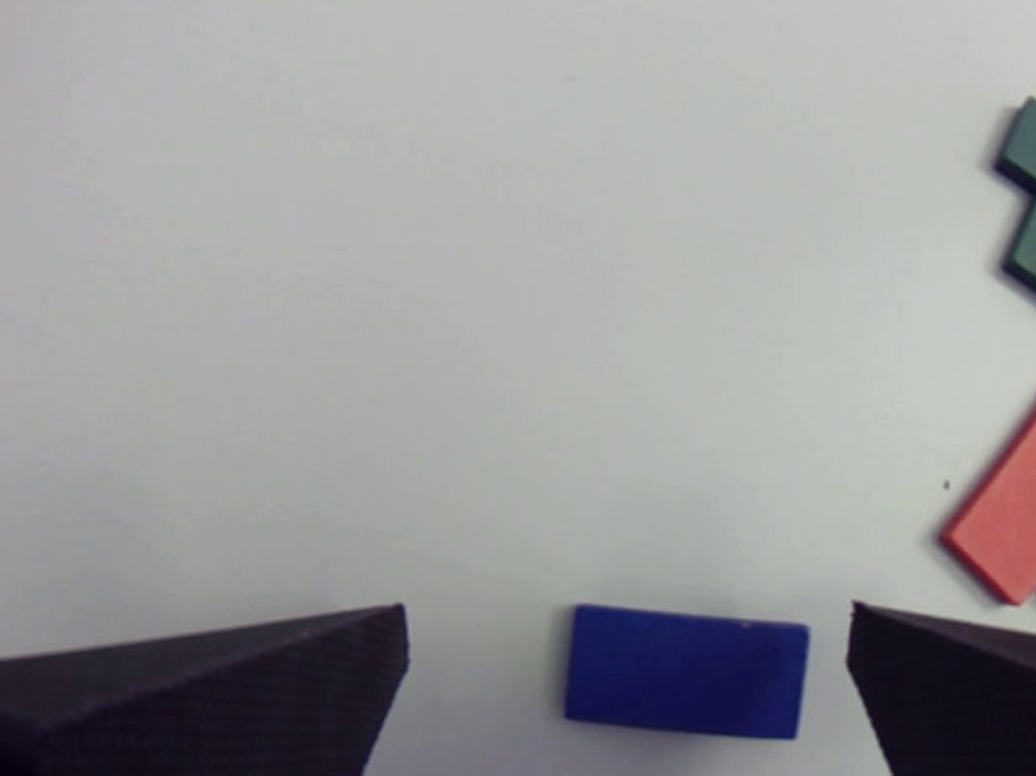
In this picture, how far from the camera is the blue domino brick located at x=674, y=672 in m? Maybe 0.129 metres.
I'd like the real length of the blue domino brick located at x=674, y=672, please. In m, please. It's about 0.042 metres long.
